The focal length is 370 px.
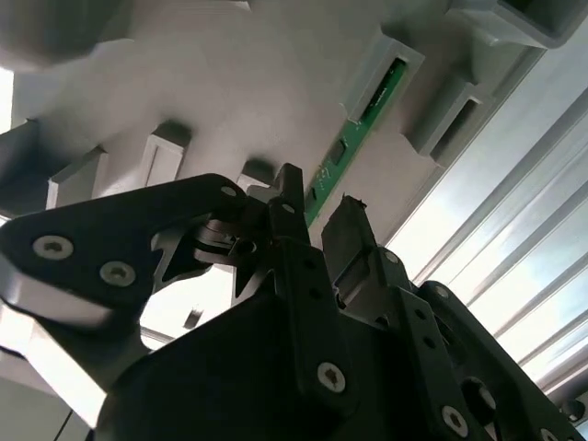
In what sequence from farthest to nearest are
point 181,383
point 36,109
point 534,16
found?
point 36,109 > point 534,16 > point 181,383

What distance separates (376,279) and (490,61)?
0.120 meters

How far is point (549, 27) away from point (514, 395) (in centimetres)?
12.4

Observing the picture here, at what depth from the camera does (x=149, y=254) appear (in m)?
0.079

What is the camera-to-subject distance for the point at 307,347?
0.224 feet

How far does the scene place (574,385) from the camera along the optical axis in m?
0.285

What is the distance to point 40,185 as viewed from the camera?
184 millimetres

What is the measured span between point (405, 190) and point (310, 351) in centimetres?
14.6

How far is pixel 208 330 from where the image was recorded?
0.072 metres

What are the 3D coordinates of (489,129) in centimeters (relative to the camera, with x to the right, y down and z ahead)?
(9.9, -4.6, 18.4)

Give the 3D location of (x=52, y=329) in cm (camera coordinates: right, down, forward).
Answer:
(-4.4, 2.0, 6.6)

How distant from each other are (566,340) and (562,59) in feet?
0.664

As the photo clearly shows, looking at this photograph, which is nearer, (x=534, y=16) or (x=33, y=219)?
(x=33, y=219)

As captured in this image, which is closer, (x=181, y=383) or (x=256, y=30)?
(x=181, y=383)

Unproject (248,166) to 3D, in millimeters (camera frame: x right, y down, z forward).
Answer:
(-23, -28, 190)

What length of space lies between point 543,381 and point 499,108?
23.6 cm

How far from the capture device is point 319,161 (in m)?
0.189

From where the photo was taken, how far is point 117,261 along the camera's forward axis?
0.240 feet

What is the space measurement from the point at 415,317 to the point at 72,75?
181 millimetres

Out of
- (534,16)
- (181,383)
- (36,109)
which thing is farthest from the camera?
(36,109)

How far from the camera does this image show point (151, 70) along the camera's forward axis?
6.56 inches

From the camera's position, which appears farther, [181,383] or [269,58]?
[269,58]

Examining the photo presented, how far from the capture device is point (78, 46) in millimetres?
127
